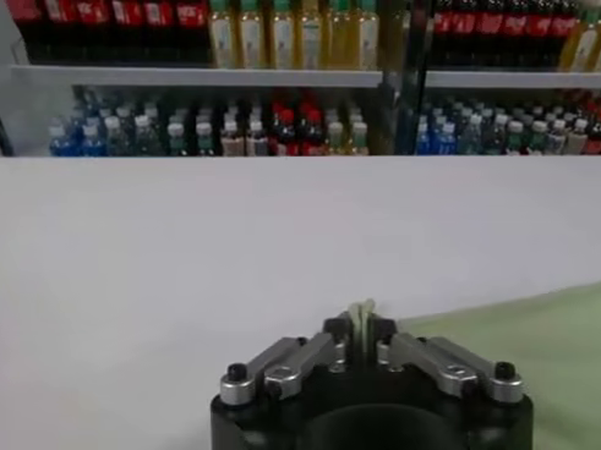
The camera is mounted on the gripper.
Prompt: At what distance from the camera does the spot at column 588, row 114 appear (inches)?
Response: 47.0 in

Prompt: How far is the spot at column 438, row 323 from me, looking through this camera (inches)?
Response: 9.5 in

Prompt: Need depth of the spot at column 23, row 181 from the camera. Report lengths in inches.
Response: 14.9 in

